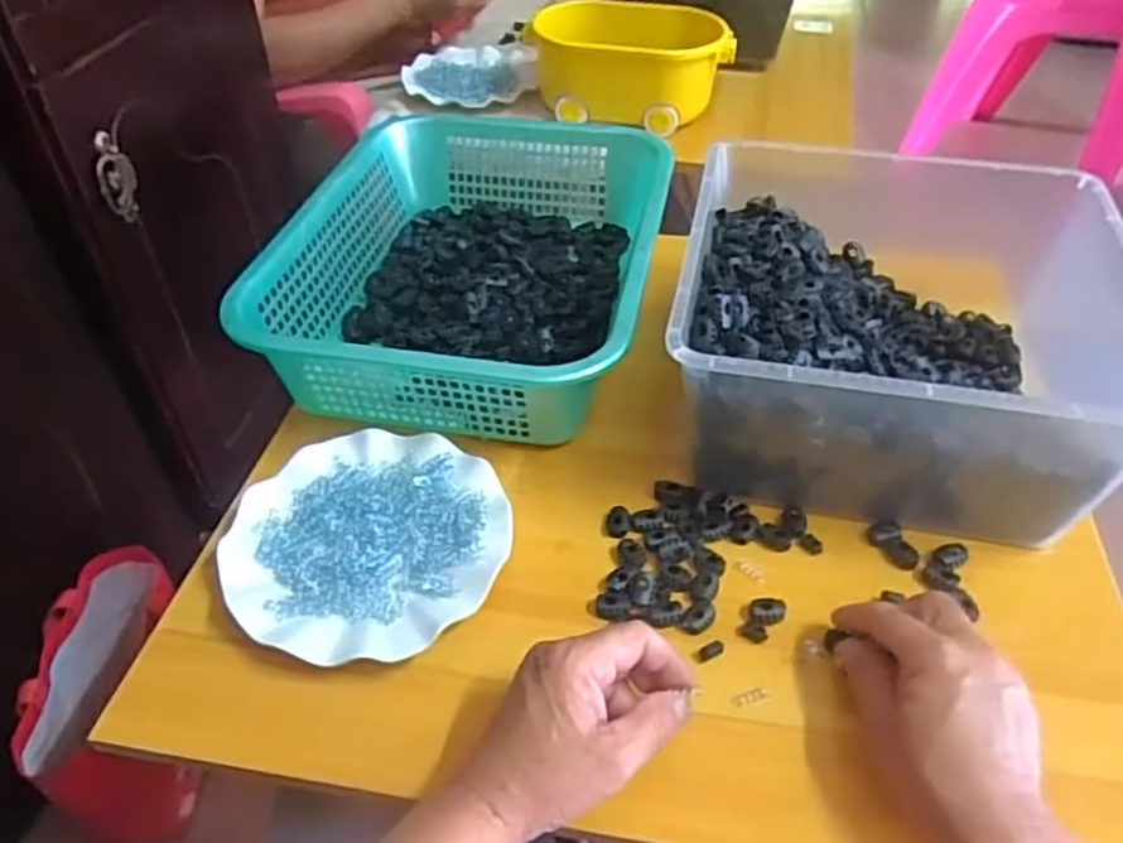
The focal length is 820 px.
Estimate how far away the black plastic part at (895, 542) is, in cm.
55.4
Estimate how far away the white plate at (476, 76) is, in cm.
112.8
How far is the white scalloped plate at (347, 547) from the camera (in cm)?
55.0
